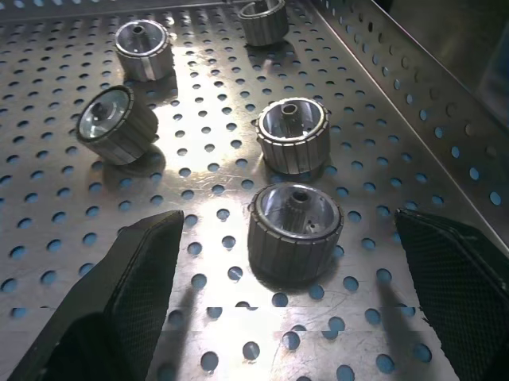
The metal roller near [292, 126] appears at a camera distance of 17cm.
The distance between the lens and the perforated silvery steel tray is 11cm.
The width of the metal roller near [292, 126] is 4cm.
